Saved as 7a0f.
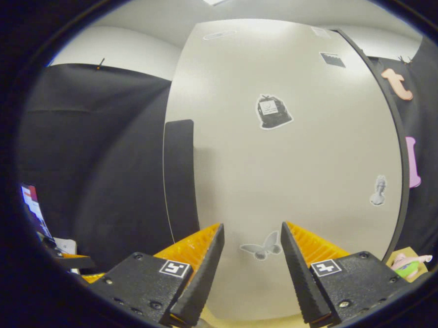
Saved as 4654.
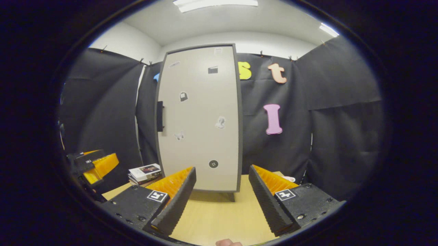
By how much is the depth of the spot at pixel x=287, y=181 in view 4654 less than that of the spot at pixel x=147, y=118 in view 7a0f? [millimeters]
966 millimetres
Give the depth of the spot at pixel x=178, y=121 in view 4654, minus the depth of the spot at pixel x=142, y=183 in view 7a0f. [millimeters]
-483 millimetres
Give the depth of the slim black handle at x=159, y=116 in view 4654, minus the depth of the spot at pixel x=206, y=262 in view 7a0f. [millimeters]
356 millimetres
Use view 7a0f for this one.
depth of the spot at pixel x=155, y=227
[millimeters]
approx. 837 millimetres
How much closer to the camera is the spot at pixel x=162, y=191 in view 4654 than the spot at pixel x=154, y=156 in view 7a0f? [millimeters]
894 millimetres
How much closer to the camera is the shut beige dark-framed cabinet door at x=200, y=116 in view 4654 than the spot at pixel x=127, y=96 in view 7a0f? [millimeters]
513 millimetres
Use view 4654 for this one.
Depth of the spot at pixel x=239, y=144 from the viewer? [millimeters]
approx. 433 millimetres
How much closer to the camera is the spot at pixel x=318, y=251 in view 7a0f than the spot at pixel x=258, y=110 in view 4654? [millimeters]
886 millimetres
